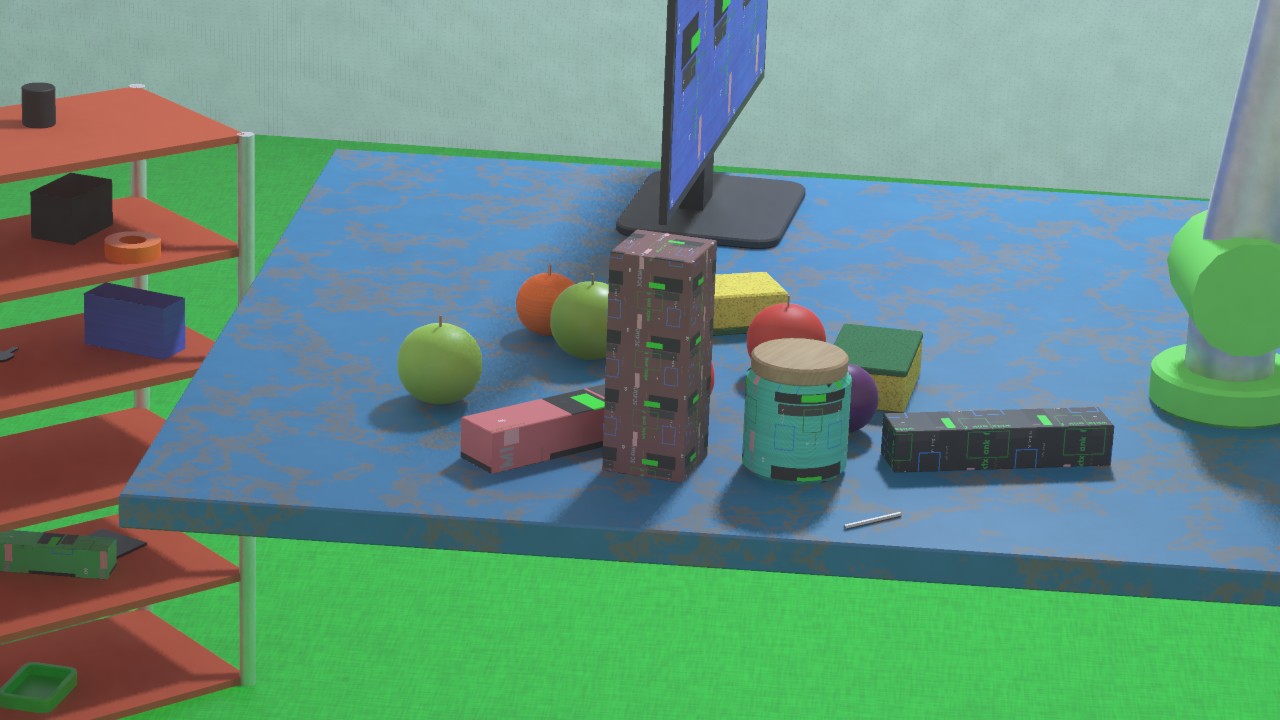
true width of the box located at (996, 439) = 0.05m
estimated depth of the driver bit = 2.76m
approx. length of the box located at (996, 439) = 0.20m
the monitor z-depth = 3.36m
